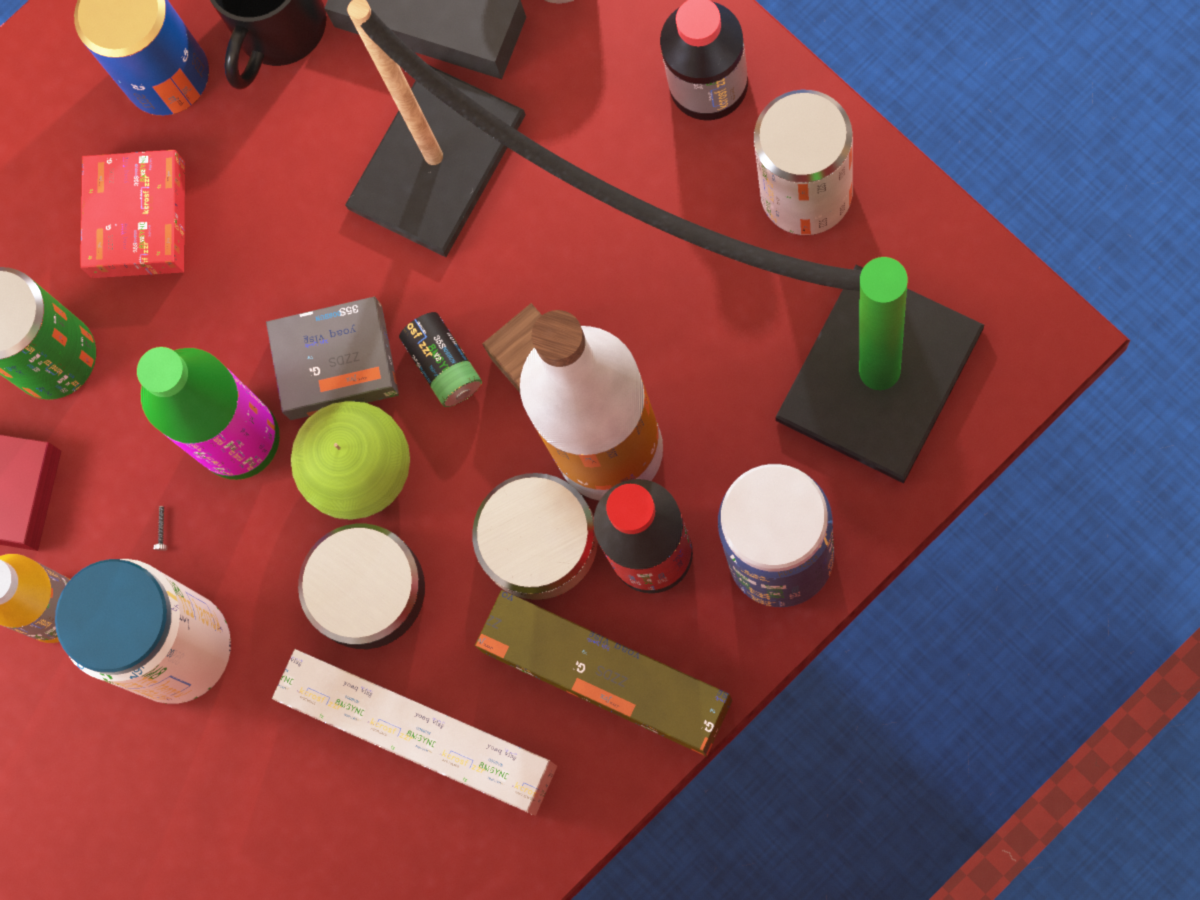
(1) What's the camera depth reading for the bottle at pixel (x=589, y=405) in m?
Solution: 1.42
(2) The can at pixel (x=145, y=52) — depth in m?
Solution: 1.63
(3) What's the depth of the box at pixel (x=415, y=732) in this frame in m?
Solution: 1.57
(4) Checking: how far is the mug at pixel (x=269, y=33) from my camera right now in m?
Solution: 1.68
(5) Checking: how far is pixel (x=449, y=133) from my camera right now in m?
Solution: 1.69
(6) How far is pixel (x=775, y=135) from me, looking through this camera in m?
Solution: 1.55
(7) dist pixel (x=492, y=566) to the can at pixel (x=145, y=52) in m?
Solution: 0.44
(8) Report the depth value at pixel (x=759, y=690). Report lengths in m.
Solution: 1.59
